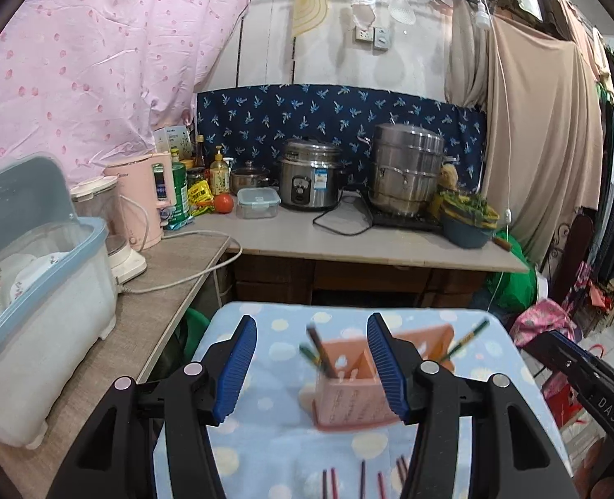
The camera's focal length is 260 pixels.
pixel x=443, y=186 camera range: 36.6 inches
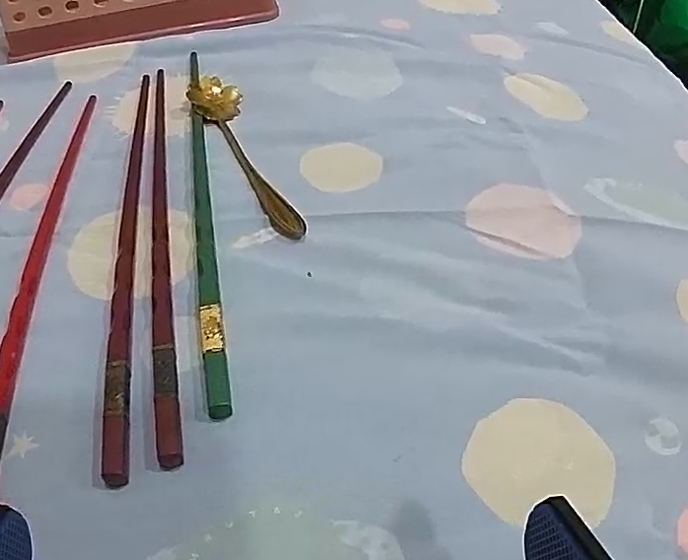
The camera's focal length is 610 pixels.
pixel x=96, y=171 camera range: 10.1 inches
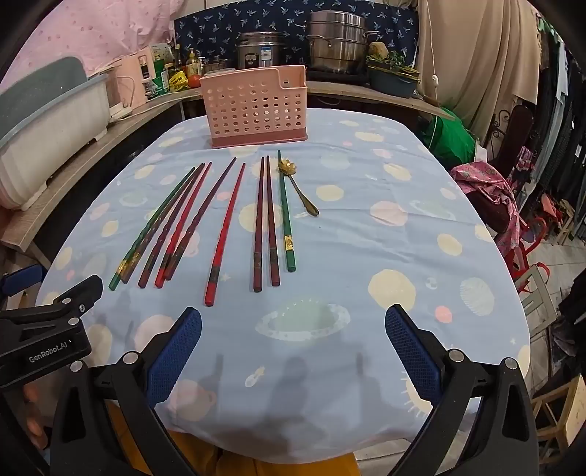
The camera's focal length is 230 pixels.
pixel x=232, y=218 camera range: 10.1 inches
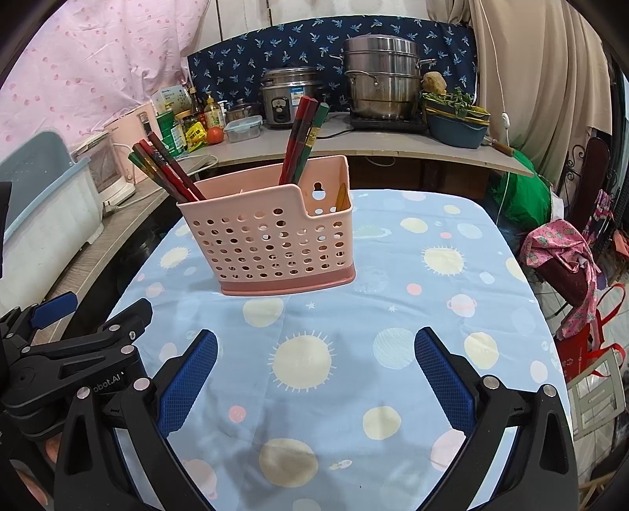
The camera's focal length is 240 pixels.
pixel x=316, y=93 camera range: 31.0 inches
